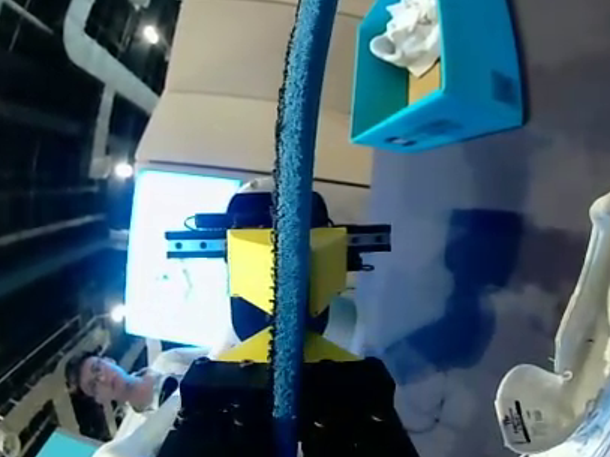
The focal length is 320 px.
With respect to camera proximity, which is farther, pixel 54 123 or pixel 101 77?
pixel 101 77

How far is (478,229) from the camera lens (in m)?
0.430

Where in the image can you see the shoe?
[597,337]

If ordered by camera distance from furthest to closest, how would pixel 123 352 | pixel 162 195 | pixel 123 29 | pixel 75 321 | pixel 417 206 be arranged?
1. pixel 123 352
2. pixel 75 321
3. pixel 123 29
4. pixel 162 195
5. pixel 417 206

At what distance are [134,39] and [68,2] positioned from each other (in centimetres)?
186.7

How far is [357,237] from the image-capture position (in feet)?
0.587

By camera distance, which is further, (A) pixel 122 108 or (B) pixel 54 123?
(A) pixel 122 108

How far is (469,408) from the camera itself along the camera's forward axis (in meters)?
0.368

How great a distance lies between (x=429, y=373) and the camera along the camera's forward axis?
0.496m

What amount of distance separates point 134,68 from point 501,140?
631.6 cm

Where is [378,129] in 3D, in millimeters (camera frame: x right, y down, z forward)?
(129, -170, 519)

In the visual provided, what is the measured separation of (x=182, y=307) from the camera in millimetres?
1769

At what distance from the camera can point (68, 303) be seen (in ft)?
14.401

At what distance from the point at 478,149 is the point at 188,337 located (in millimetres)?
1853

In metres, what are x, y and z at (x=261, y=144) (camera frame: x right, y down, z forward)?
(-0.279, -0.543, 1.987)

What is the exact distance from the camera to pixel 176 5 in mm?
4350

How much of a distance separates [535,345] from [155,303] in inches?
74.54

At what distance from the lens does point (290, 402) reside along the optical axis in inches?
2.52
